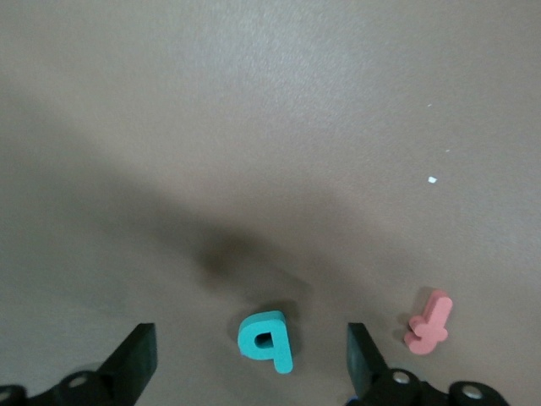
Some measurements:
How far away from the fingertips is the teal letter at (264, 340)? about 0.3in
